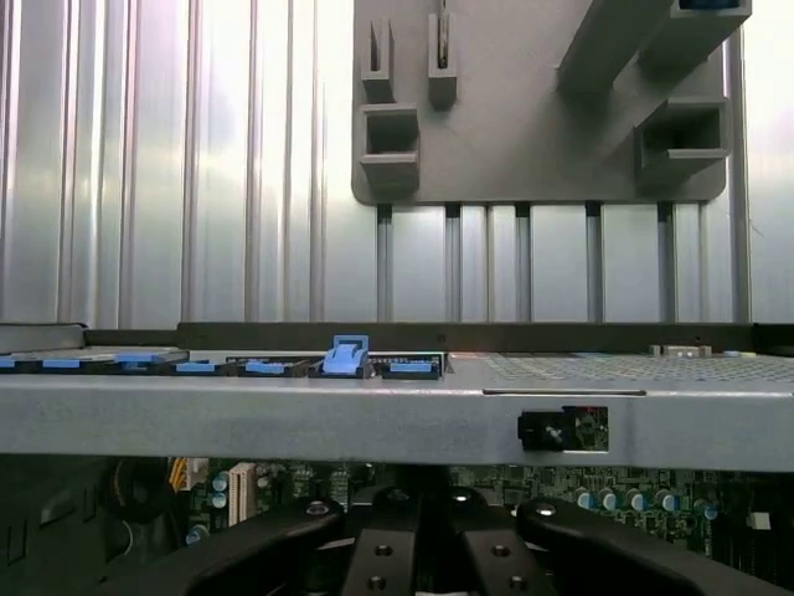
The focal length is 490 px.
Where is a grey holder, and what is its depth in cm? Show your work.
Position in the image: (682, 139)
Edge pixels: (634, 146), (728, 141)
Span in pixels = √((728 - 634)² + (146 - 141)²) = 94 px
Actual span ≈ 4.5 cm
Distance = focal length · actual span / span in pixels = 490 · 4.5 / 94 = 23.5 cm
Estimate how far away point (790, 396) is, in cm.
10.5
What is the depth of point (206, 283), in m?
0.290
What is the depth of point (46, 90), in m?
0.303
